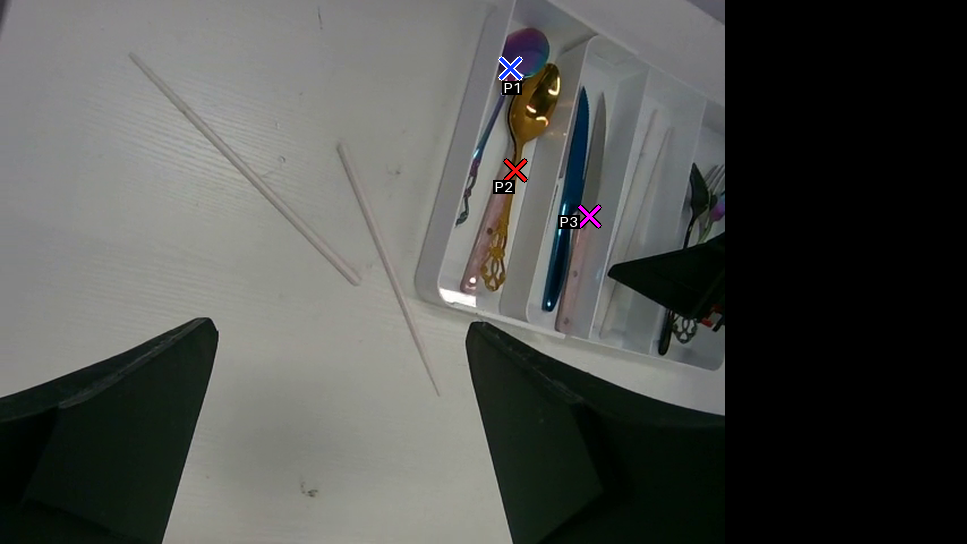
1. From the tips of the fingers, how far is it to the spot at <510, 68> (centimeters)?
32.8cm
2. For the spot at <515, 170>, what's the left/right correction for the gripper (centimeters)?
Right 14.1cm
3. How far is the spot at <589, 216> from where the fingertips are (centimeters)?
36.8cm
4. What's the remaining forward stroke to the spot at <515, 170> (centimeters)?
23.7cm
